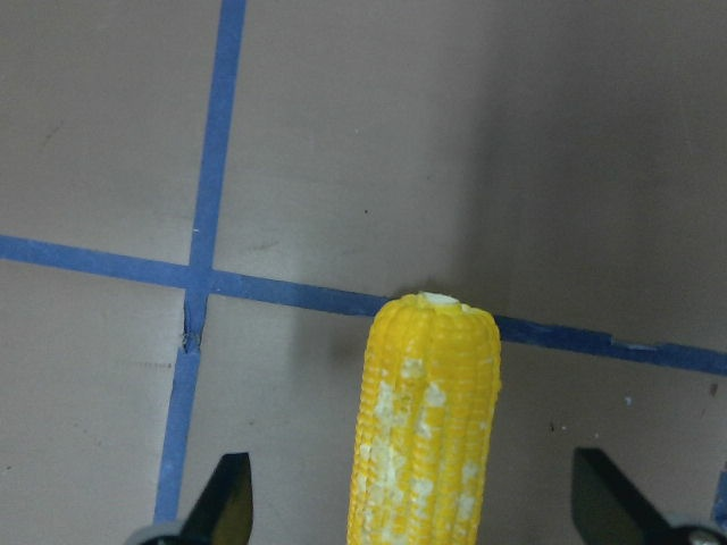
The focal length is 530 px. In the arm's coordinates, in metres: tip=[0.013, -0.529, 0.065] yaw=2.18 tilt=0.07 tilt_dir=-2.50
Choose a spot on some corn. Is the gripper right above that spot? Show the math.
Corn: pixel (429, 386)
Going straight down, the gripper lands at: (404, 442)
Gap right in the image: about 0.009 m
Gap up in the image: about 0.020 m
Image right, in the arm's axes = (cos(yaw), sin(yaw)) = (cos(2.18), sin(2.18)) = (-0.572, 0.820)
Image up, in the arm's axes = (-sin(yaw), cos(yaw)) = (-0.820, -0.572)
Move = gap right * image right + gap up * image up = 0.009 * (-0.572, 0.820) + 0.020 * (-0.820, -0.572) = (-0.022, -0.004) m
Target = tip + move = (0.013, -0.529) + (-0.022, -0.004) = (-0.009, -0.533) m
Distance to move = sqrt((-0.022)^2 + (-0.004)^2) = 0.022 m
Lined up (within 0.02 m)? 0.022 >= 0.02, so no
